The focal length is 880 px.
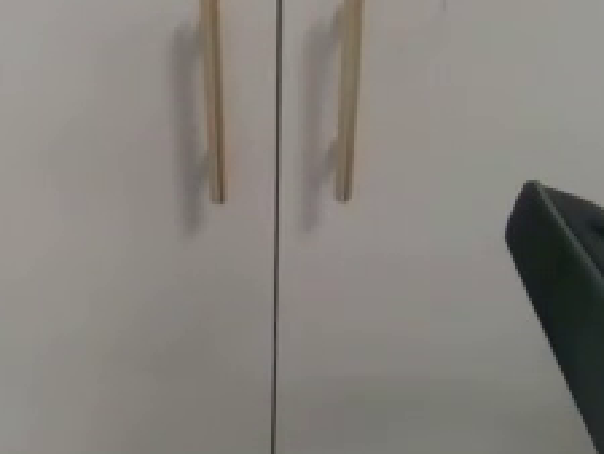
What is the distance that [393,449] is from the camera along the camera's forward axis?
80.6 cm

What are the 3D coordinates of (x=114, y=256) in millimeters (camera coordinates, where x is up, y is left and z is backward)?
(-22, 142, -640)

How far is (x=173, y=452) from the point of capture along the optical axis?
0.786m

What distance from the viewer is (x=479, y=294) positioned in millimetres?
694

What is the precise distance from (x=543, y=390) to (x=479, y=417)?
0.058m

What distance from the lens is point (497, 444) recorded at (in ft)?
2.657

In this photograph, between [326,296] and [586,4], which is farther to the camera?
[326,296]

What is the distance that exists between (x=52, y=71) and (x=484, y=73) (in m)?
0.274

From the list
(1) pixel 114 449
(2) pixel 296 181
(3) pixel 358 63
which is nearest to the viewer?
(3) pixel 358 63

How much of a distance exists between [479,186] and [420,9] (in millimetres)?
144

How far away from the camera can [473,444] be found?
807mm

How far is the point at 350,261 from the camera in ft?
2.178

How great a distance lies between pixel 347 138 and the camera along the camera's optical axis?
0.566 metres

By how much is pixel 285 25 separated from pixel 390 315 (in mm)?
261

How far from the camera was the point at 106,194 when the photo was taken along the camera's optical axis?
60.6 cm

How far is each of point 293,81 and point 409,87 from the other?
0.073 m

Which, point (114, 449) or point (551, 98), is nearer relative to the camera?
point (551, 98)

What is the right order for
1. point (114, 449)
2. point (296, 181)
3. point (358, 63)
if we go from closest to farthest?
point (358, 63)
point (296, 181)
point (114, 449)

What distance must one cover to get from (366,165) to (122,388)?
29.2 cm

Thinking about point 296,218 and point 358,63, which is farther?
point 296,218

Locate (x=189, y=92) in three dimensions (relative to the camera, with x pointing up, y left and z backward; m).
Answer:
(0.087, 0.074, -0.563)

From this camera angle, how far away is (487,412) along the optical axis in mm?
781

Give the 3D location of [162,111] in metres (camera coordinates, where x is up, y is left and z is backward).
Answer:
(0.076, 0.093, -0.569)
